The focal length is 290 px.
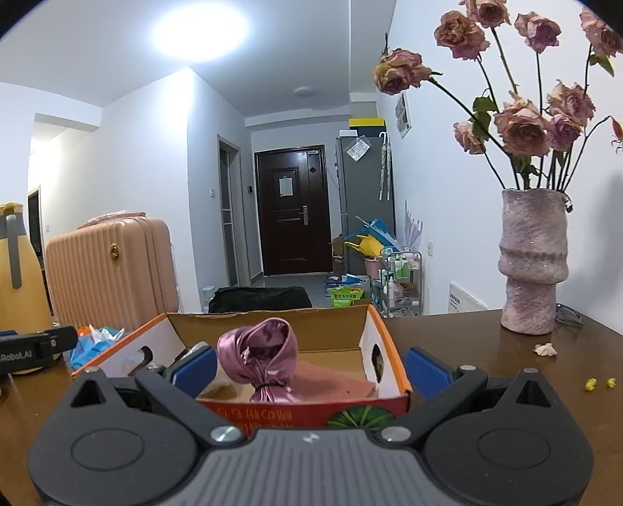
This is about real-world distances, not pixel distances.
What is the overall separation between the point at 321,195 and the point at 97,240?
438.8cm

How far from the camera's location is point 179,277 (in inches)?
106.49

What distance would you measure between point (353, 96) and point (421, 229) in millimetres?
2392

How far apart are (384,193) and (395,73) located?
8.901 feet

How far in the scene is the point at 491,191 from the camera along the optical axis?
86.7 centimetres

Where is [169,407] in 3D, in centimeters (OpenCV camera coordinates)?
(-3.6, 3.2, 6.2)

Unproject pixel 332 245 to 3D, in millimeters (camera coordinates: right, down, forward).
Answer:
(315, -556, 4555)

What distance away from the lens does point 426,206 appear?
1711 mm

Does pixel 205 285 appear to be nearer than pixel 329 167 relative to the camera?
Yes

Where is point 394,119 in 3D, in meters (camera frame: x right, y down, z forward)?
(0.741, -1.460, 2.258)

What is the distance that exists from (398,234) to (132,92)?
3393 mm

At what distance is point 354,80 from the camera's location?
2.769 metres

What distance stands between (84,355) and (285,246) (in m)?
4.530

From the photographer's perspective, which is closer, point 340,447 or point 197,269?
point 340,447

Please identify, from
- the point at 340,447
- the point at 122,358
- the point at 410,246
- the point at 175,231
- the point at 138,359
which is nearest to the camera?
the point at 340,447

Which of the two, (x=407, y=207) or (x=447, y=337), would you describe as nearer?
(x=447, y=337)

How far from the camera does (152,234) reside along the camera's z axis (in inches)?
19.19

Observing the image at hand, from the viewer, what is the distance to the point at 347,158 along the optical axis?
9.088ft

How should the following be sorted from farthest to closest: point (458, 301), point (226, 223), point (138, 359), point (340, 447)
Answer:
point (226, 223) > point (458, 301) > point (138, 359) > point (340, 447)

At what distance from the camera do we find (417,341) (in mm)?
431

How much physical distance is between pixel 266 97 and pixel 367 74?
1.541 metres

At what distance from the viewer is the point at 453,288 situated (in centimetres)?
130.6

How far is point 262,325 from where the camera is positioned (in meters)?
0.245
